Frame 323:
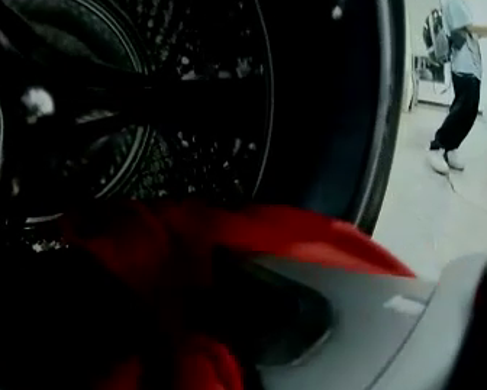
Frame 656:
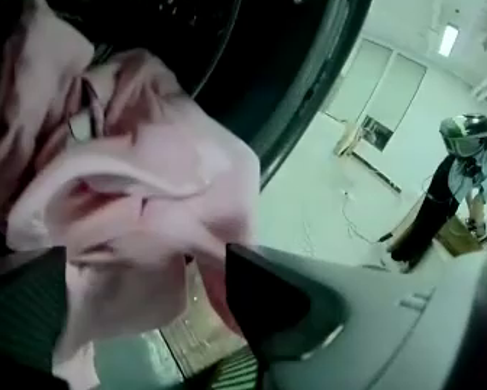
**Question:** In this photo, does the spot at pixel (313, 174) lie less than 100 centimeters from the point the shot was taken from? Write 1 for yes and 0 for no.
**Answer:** 0

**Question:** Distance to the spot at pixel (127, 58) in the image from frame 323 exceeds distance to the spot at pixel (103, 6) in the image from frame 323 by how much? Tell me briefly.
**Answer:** Around 9.9 centimeters deeper.

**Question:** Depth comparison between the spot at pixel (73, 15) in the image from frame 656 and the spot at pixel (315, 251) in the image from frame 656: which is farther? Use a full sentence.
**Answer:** The spot at pixel (315, 251) in the image from frame 656 is farther.

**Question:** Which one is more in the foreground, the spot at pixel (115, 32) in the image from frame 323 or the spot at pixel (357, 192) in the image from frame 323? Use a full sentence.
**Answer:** The spot at pixel (357, 192) in the image from frame 323 is nearer the lens.

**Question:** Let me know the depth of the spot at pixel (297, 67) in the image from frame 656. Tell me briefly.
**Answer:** That's 16.3 centimeters.

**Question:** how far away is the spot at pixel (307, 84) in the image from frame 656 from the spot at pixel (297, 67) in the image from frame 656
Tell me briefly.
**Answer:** Around 2.7 centimeters.

